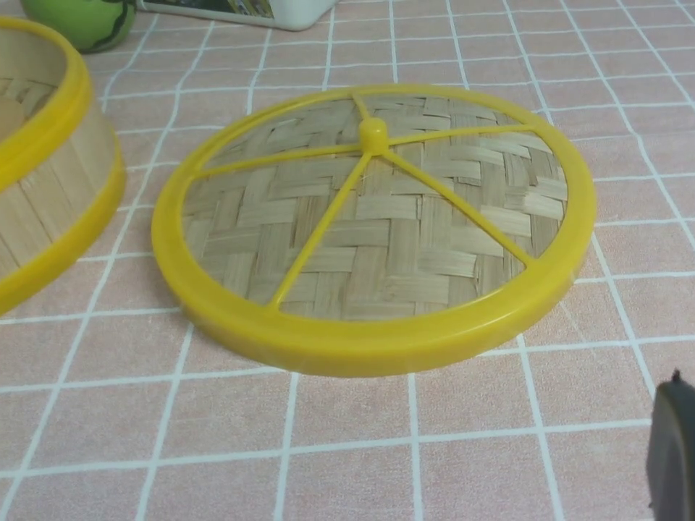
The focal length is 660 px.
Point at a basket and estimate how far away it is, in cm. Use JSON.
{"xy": [373, 221], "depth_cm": 29.8}
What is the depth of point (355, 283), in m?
0.280
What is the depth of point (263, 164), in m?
0.337
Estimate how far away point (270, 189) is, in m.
0.320
